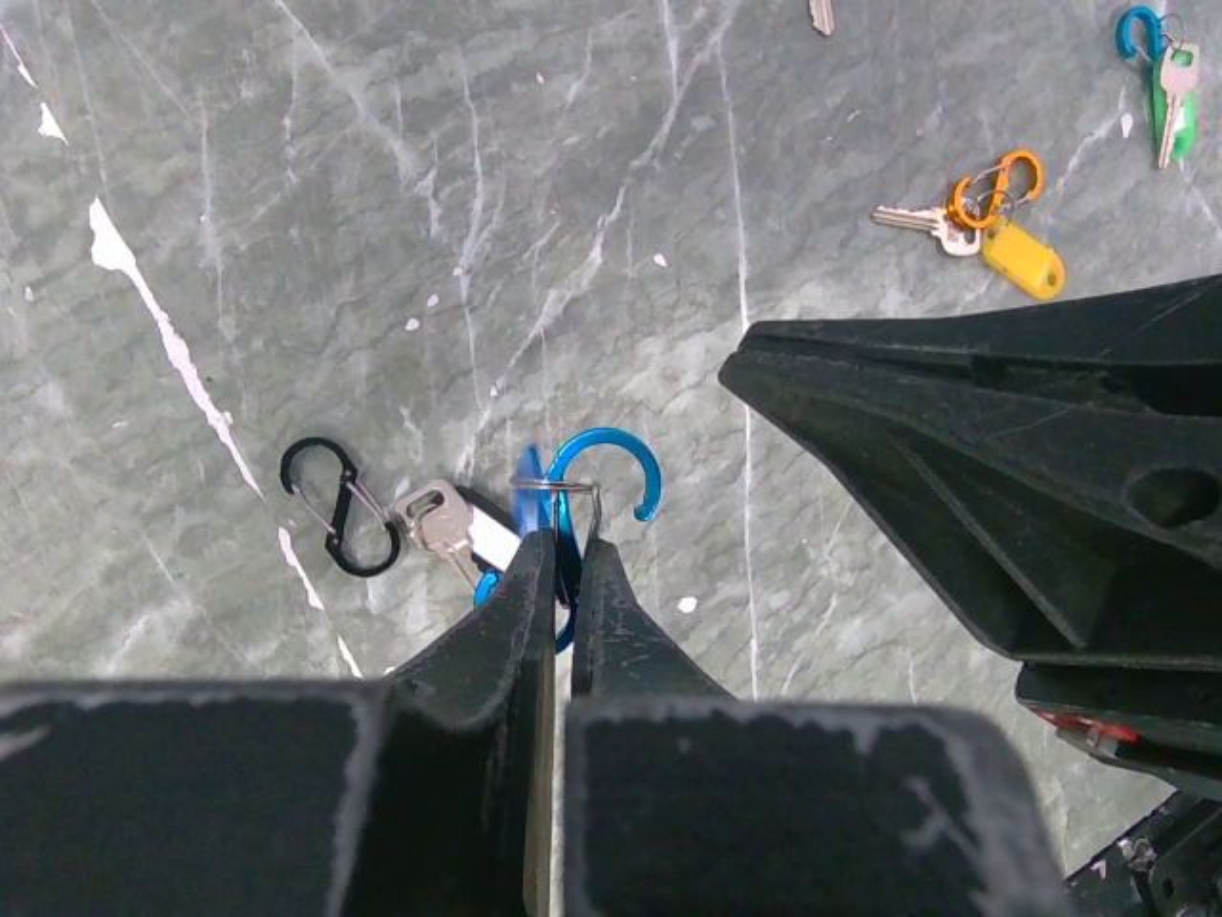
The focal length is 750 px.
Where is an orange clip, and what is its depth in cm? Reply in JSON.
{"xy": [961, 209], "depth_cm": 31.1}
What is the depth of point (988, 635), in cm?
14.4
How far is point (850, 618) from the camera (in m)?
0.31
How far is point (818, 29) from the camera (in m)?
0.29
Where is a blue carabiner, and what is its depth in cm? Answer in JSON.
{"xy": [1156, 42], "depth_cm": 33.8}
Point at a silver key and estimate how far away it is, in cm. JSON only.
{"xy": [434, 514], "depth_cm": 25.9}
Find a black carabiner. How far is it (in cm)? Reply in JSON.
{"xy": [350, 486], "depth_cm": 24.8}
